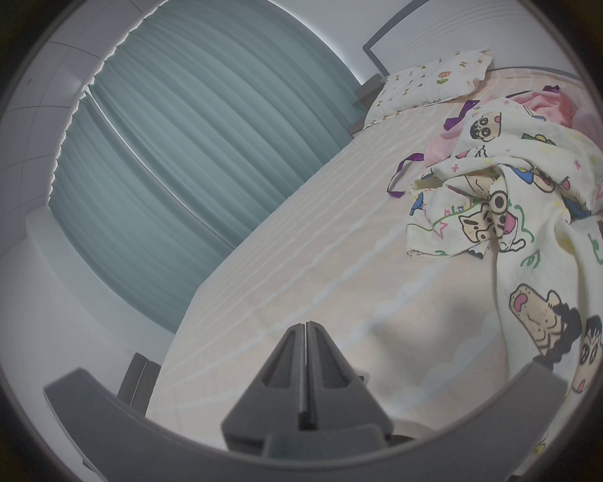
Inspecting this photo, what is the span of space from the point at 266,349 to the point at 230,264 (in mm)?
641

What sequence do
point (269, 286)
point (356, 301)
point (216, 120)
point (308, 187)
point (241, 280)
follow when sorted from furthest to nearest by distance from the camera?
point (216, 120), point (308, 187), point (241, 280), point (269, 286), point (356, 301)

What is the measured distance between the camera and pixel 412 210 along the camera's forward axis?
0.185 metres

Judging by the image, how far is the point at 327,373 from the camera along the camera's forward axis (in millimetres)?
52

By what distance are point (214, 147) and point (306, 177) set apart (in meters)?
0.727

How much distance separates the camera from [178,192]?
1.064 metres

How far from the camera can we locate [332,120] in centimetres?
108.6

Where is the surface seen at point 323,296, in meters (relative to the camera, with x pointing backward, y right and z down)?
(-0.214, 0.030, 0.074)

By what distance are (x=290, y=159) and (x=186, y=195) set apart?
2.846 ft

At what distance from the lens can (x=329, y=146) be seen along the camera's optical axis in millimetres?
1158

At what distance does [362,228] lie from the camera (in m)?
0.253

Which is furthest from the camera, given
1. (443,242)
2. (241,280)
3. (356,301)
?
(241,280)

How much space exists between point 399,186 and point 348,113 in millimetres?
1284

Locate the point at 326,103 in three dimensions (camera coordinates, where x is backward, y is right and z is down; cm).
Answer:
(-102.3, 19.7, -107.4)

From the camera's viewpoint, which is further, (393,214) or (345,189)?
(345,189)

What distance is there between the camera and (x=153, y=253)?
1218mm

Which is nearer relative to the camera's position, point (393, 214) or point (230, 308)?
point (393, 214)

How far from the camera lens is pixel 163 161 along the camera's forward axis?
3.085ft

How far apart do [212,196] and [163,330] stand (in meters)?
1.923

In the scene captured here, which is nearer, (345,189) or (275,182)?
(345,189)

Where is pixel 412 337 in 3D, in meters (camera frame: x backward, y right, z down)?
(-0.106, 0.092, 0.079)

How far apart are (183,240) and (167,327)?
1.437 m

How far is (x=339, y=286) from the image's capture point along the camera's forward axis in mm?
205
